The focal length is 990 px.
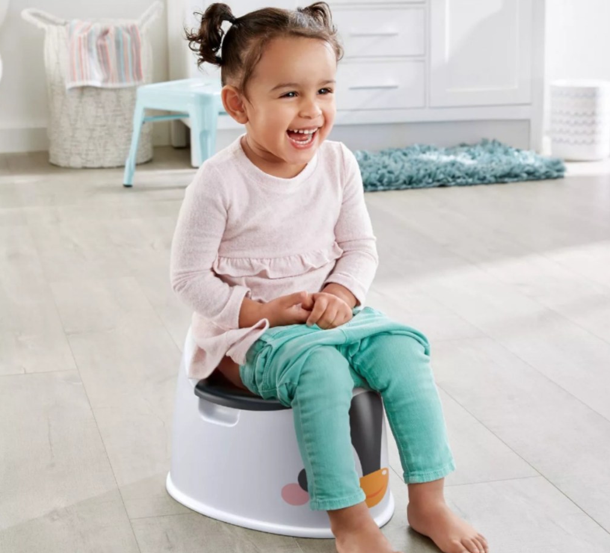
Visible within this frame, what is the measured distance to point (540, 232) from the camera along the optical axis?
2586 mm

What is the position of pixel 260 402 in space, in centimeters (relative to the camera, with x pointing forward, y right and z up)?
(116, -5, -15)

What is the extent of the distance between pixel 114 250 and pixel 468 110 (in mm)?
1730

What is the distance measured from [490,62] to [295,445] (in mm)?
2802

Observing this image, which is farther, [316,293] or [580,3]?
[580,3]

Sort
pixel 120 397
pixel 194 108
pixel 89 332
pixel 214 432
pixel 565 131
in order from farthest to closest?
pixel 565 131 > pixel 194 108 > pixel 89 332 > pixel 120 397 > pixel 214 432

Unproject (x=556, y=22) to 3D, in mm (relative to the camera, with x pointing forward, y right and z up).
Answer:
(4091, 1040, 1051)

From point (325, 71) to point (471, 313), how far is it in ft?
2.95

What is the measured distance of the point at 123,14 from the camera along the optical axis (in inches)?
151

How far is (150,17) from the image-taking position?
3.57 meters

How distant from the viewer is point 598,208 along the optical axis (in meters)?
2.83

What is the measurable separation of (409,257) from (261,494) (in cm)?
129

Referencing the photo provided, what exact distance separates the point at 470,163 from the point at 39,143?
5.57 ft

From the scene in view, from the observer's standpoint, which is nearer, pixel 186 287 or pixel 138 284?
pixel 186 287

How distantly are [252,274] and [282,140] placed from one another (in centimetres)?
17

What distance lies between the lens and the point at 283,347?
115 cm

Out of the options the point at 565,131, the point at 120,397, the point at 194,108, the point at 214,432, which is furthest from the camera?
the point at 565,131

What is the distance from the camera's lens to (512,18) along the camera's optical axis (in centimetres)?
364

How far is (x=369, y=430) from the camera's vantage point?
115 centimetres

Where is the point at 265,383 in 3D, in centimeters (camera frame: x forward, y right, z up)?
(116, -5, -12)

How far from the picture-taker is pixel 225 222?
123cm

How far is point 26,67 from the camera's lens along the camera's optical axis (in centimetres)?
381

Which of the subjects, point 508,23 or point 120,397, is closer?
point 120,397
